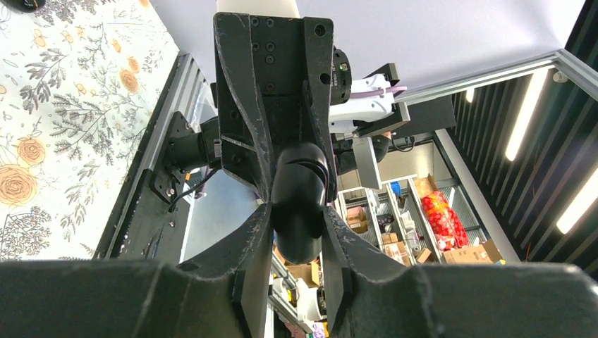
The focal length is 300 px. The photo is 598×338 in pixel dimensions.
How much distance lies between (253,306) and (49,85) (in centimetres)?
41.0

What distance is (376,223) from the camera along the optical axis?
4.129m

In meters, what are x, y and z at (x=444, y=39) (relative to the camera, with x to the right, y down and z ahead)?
(0.362, -0.335, 0.755)

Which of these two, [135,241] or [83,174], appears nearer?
[83,174]

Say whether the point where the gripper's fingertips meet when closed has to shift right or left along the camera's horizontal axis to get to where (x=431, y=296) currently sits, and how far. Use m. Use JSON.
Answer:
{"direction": "right", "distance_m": 0.016}

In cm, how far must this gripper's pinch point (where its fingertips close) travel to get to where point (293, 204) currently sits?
2.3

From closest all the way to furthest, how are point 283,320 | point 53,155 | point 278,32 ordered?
point 278,32 → point 53,155 → point 283,320

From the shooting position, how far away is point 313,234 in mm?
135

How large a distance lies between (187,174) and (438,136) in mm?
4668

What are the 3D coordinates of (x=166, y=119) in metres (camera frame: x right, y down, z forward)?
(-0.250, -0.099, 0.565)

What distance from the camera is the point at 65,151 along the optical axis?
0.350m

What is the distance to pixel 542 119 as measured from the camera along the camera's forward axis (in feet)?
9.232

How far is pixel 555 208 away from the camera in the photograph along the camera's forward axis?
9.650 feet

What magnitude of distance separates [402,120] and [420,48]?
430 millimetres

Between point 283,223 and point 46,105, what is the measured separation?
1.189ft

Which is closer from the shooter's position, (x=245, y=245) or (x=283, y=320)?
(x=245, y=245)

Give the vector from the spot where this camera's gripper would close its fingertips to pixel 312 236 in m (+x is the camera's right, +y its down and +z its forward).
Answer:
(0.008, 0.010, -0.014)

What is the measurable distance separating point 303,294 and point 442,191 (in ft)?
12.460

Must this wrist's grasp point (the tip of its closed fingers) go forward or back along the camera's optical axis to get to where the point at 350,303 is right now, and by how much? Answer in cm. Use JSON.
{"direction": "back", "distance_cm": 8.7}

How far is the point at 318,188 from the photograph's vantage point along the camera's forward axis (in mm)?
130

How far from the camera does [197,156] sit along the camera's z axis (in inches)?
21.09

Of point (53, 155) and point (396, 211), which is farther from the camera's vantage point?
point (396, 211)

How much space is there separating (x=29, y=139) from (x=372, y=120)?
431 mm

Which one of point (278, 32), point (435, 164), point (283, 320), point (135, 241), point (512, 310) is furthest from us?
point (435, 164)

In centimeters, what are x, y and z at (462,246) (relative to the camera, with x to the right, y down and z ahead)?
(196.4, 90.7, 365.3)

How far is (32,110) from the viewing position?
12.71 inches

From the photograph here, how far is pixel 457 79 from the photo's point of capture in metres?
0.853
